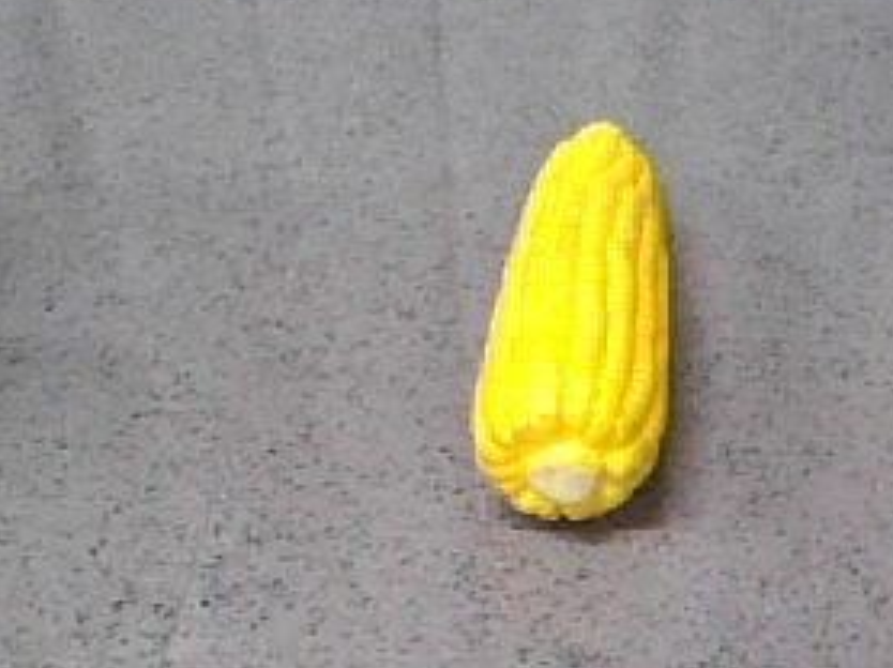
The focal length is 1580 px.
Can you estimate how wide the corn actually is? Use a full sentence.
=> The corn measures 0.049m across.
